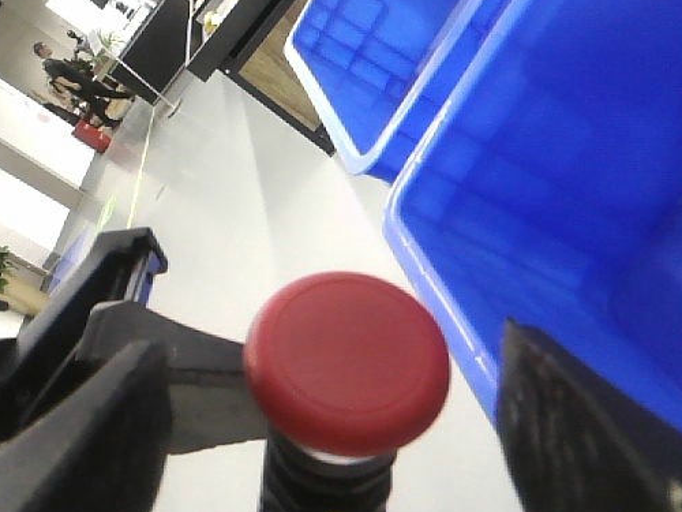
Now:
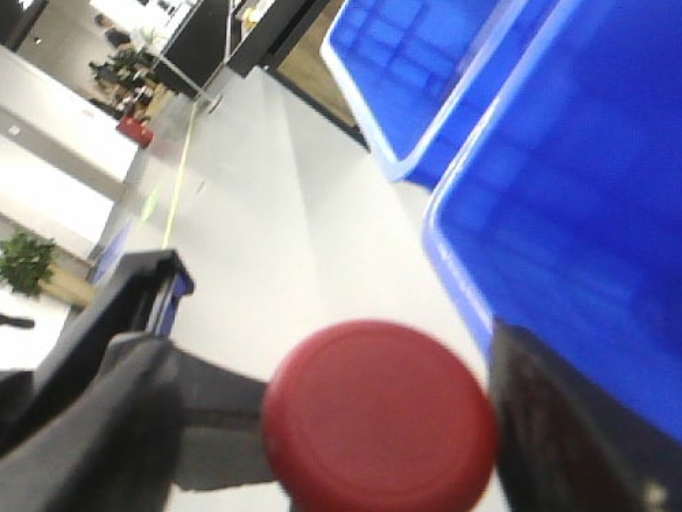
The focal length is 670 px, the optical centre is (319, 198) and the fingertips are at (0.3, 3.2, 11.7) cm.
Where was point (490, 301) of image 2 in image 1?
[448, 284]
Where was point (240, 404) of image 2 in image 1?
[217, 363]
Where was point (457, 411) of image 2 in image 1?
[417, 343]
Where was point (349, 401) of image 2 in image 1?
[323, 334]
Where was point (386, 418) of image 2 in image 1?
[356, 348]
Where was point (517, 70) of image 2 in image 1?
[473, 65]
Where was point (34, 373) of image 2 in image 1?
[18, 340]
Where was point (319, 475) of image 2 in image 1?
[298, 399]
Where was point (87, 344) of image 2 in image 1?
[68, 315]
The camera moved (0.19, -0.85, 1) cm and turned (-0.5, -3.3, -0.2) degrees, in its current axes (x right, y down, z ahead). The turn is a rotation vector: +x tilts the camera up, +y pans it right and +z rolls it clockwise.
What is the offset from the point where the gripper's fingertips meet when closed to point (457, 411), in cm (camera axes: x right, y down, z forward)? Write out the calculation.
Same point in image 1: (417, 343)
Lens distortion: small
With the camera's turn undone = (417, 343) rotated by (0.5, 3.3, 0.2) degrees = (456, 339)
Shift in y = 339 - 411 = -72 px
Pixels from centre = 339 - 198 = 141 px
Depth = (focal length × move down - pixels from centre × move ahead) / shift = (670 × (-0.85) - 141 × 1) / (-72) = (-569.5 - 141) / (-72) = -710.5 / (-72) = 9.9 cm
Right of the camera = (x - centre x) × depth / focal length = (457 - 319) × 9.9 / 670 = 2.0 cm
Down from the camera = (y - centre y) × depth / focal length = (411 - 198) × 9.9 / 670 = 3.1 cm
Offset = (right, down, depth) - fingertips = (2.0, 3.1, 9.9) - (0.3, 3.2, 11.7) = (1.7, -0.1, -1.8) cm
Between the fingers? yes
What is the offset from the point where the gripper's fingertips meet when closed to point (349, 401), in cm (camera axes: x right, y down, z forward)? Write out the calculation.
Same point in image 1: (323, 334)
Lens distortion: small
With the camera's turn undone = (323, 334) rotated by (0.5, 3.3, 0.2) degrees = (361, 328)
Shift in y = 328 - 401 = -73 px
Pixels from centre = 328 - 198 = 130 px
Depth = (focal length × move down - pixels from centre × move ahead) / shift = (670 × (-0.85) - 130 × 1) / (-73) = (-569.5 - 130) / (-73) = -699.5 / (-73) = 9.6 cm
Right of the camera = (x - centre x) × depth / focal length = (349 - 319) × 9.6 / 670 = 0.4 cm
Down from the camera = (y - centre y) × depth / focal length = (401 - 198) × 9.6 / 670 = 2.9 cm
Offset = (right, down, depth) - fingertips = (0.4, 2.9, 9.6) - (0.3, 3.2, 11.7) = (0.1, -0.3, -2.1) cm
Between the fingers? maybe
